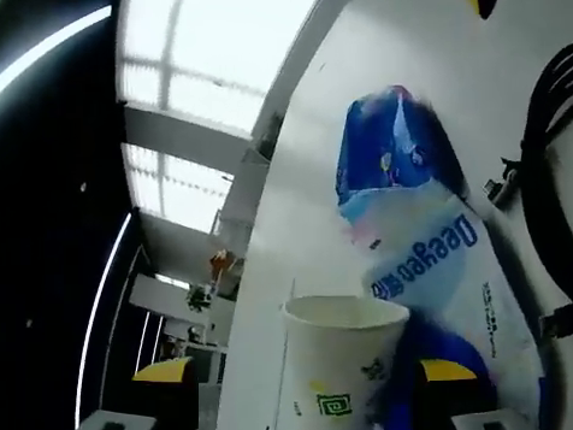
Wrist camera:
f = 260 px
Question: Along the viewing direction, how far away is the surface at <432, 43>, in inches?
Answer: 8.1 inches

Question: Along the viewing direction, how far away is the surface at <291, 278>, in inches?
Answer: 15.5 inches

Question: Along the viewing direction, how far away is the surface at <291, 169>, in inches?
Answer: 26.7 inches

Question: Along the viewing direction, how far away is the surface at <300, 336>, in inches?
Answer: 4.3 inches

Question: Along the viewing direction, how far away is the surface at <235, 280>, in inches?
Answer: 123.2 inches

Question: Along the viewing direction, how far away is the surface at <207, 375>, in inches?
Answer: 76.7 inches

